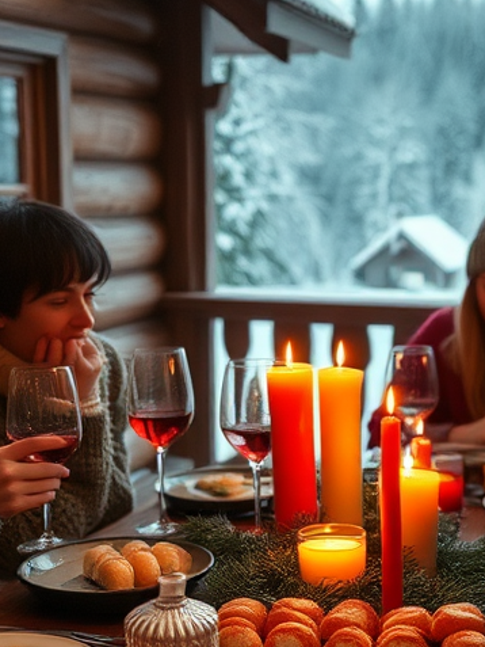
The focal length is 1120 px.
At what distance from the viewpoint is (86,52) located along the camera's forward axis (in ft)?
14.2

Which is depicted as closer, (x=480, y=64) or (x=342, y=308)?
(x=342, y=308)

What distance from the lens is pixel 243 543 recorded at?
1.64 metres

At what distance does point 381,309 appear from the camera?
4148 mm

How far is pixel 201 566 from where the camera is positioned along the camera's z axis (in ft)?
5.19

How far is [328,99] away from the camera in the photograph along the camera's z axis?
624 centimetres

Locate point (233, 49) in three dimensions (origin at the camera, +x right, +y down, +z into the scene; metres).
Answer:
(-0.03, -1.22, 5.10)

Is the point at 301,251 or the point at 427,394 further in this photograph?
the point at 301,251

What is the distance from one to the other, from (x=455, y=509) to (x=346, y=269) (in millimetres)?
4366

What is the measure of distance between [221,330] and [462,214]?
1785 mm

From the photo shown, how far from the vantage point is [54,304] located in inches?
95.1

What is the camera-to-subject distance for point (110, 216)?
4.56 metres

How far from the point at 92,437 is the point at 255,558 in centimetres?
99

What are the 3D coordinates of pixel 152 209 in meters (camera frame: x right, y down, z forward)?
(-0.38, -0.49, 4.88)

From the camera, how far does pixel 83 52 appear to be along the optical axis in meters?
4.32

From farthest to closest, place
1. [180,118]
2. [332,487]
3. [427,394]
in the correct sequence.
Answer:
[180,118] → [427,394] → [332,487]

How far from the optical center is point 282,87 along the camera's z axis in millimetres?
6296

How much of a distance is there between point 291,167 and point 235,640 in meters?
5.27

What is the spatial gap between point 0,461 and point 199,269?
3.25 metres

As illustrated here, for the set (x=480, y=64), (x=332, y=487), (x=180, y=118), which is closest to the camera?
(x=332, y=487)

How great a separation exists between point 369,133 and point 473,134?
1.87ft

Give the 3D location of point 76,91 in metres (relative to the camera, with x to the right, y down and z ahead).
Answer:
(-0.62, -0.87, 4.32)

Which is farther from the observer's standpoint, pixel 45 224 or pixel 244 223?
pixel 244 223
